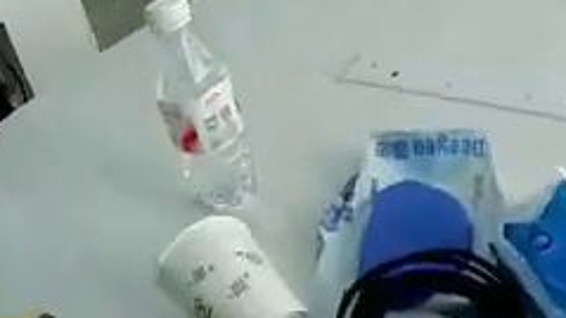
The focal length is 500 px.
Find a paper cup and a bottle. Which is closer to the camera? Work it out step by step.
Paper cup: pixel (219, 274), depth ~ 29.2 cm
Bottle: pixel (197, 100), depth ~ 37.3 cm
Comparison: 29.2 < 37.3
Answer: paper cup
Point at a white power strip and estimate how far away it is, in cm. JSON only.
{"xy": [543, 96], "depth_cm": 51.3}
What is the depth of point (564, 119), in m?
0.470
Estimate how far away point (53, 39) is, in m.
1.846
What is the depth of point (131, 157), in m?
0.535
